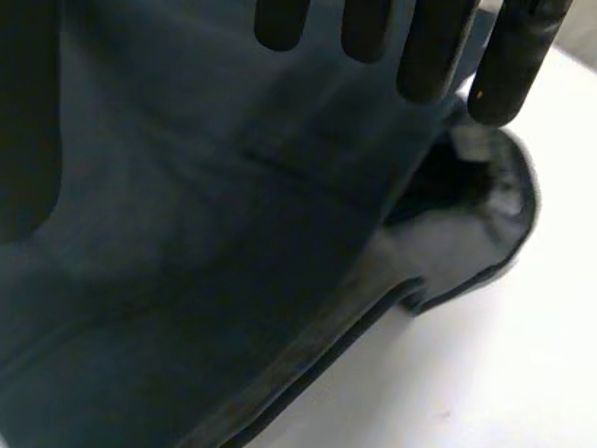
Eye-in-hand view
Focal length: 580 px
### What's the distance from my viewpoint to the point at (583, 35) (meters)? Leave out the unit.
0.614

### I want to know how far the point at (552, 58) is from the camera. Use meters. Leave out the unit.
0.585

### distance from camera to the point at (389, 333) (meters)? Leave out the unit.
0.343

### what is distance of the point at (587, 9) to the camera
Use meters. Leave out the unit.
0.603

